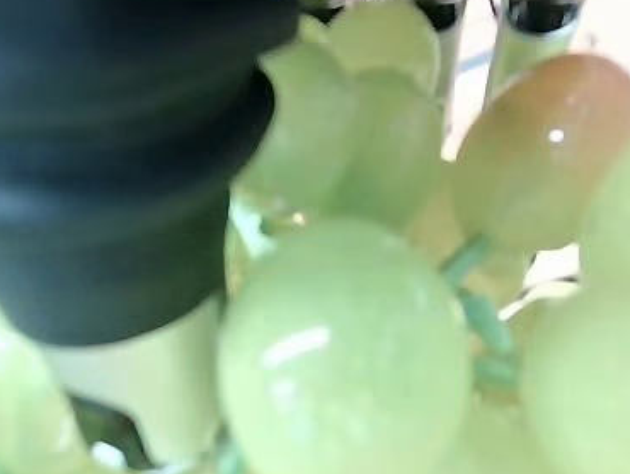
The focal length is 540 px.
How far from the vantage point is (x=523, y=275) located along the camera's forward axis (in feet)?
0.347

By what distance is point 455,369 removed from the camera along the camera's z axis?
0.061 meters

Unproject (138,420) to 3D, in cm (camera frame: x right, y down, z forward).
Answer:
(-2.2, 2.3, 6.9)

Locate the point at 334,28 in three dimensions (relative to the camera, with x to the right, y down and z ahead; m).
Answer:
(0.004, -0.042, 0.110)

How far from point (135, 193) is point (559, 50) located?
9.8 cm

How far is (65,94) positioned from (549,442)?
0.063 m

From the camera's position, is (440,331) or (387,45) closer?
(440,331)

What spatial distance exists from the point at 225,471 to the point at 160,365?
21mm

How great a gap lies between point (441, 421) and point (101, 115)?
46 mm

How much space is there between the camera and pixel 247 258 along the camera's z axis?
8.6 cm

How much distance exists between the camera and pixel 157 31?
0.152ft

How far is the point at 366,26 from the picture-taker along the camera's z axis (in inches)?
4.42

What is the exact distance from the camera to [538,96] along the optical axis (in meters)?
0.098

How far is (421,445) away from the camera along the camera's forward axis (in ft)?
0.190

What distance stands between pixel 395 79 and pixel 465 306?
1.95 inches

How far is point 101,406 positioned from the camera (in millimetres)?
68

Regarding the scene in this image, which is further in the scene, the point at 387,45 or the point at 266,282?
the point at 387,45

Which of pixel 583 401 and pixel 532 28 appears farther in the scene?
pixel 532 28

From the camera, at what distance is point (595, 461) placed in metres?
0.059

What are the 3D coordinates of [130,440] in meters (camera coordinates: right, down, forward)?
(-0.024, 0.027, 0.071)

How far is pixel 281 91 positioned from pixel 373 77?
2.6cm
